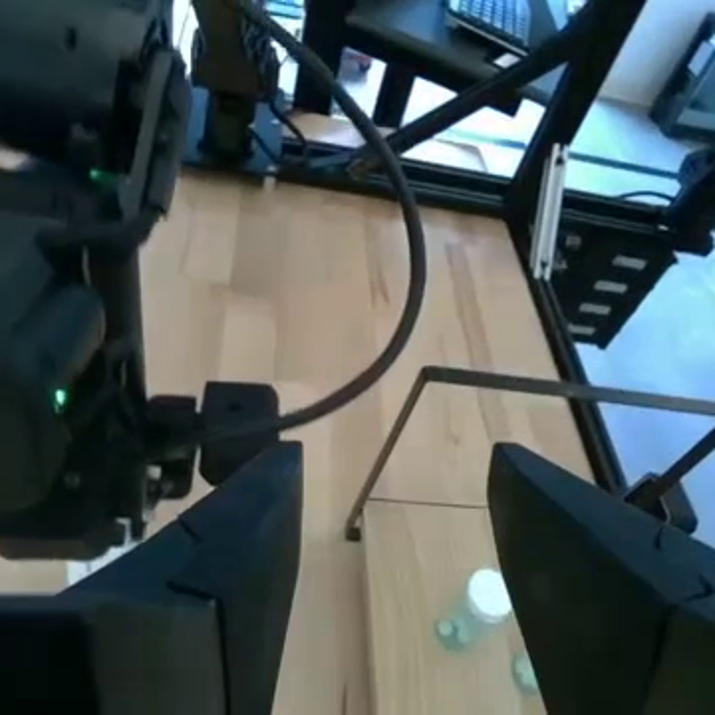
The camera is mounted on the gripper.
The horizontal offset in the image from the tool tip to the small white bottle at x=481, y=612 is 2.6 inches right.
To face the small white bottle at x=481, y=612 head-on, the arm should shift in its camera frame down.
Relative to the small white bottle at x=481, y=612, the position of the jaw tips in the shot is higher.
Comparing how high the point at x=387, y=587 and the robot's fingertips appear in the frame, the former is lower.
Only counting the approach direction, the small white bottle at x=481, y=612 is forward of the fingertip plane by 7.1 inches.
